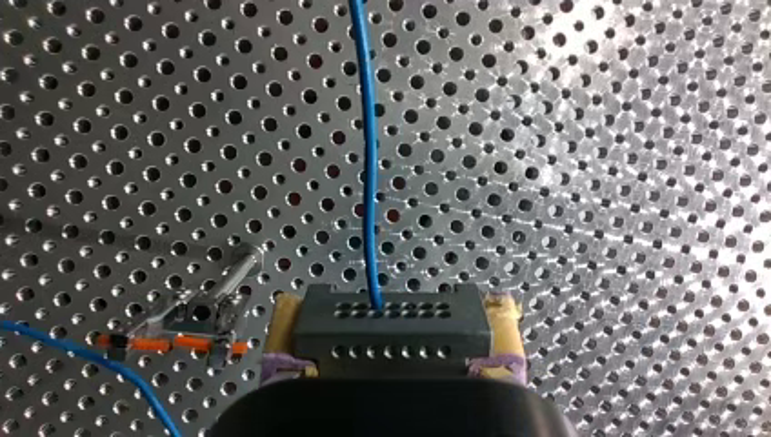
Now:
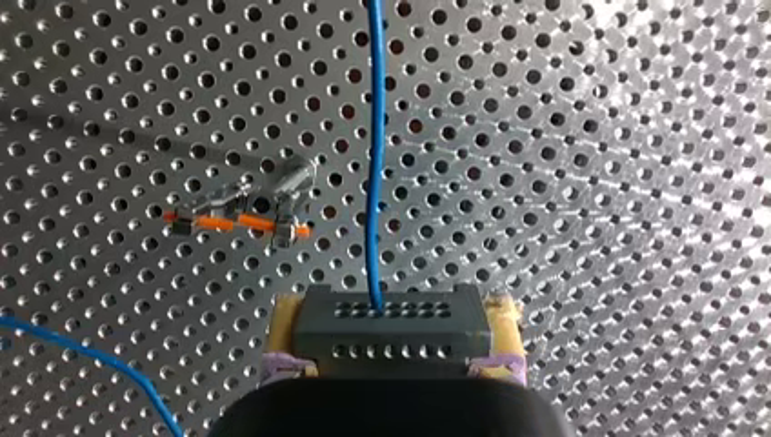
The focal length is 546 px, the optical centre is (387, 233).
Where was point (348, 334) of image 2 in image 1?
on the gripper
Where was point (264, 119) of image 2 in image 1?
[211, 209]
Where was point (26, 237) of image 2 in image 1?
out of view
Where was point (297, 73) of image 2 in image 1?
[242, 164]
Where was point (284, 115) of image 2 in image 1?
[231, 205]
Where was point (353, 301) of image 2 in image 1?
on the gripper
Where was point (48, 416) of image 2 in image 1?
out of view
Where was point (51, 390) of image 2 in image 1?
out of view
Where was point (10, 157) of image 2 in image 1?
out of view
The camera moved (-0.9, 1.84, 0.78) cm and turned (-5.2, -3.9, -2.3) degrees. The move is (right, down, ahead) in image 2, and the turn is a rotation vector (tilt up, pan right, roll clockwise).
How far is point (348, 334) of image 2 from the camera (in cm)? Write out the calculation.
Same point in image 1: it moves with the camera, so can't triangulate
Depth ≈ 10.0 cm
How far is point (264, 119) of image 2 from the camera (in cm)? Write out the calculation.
Same point in image 1: (211, 209)
Lens distortion: small
With the camera's turn undone = (211, 209) rotated by (5.2, 3.9, 2.3) degrees = (252, 154)
Disparity in y = 154 - 119 = 35 px
Pixels from centre = 154 - 233 = -79 px
Depth = (focal length * move down - pixels from centre * move ahead) / disparity = (546 * 1.84 - (-79) * 0.78) / 35 = (1004.64 - (-61.62)) / 35 = 1066.26 / 35 = 30.5 cm
